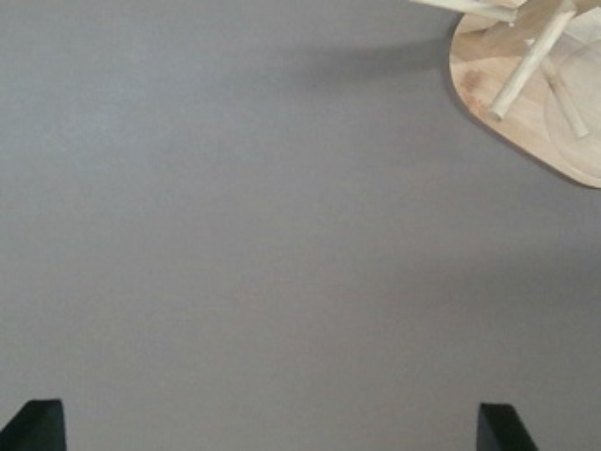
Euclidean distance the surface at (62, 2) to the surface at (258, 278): 30.1 centimetres
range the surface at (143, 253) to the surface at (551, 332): 36.9 centimetres
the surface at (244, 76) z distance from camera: 60.8 centimetres
